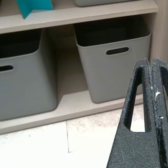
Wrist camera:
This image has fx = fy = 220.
Depth estimate for pixel (9, 118), please. -> 913 millimeters
Measure pixel (53, 143) to pixel (9, 118), straight line. -> 198 millimeters
how far away is pixel (126, 62) from the camera in this shot -> 754 millimeters
At what distance from the camera does pixel (106, 64) appear? -> 745 millimeters
Find the distance between pixel (126, 62) and pixel (122, 4). -> 204 millimeters
How far off is pixel (122, 4) from whoever took this picture? -> 643 millimeters
Tell me the distance from the viewpoint to pixel (28, 1). -> 652 millimeters
